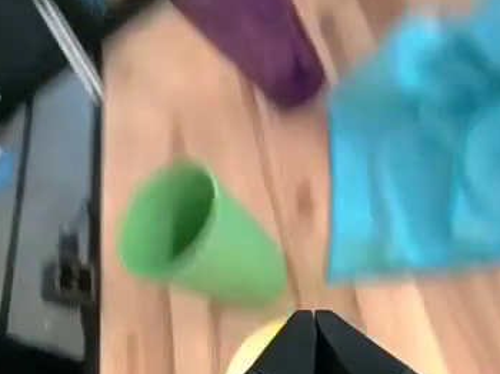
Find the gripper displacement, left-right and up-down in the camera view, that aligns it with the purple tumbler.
Correction is 2.9 cm to the left and 9.5 cm up.
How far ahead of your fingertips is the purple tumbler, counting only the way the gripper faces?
About 30.1 cm, forward only.
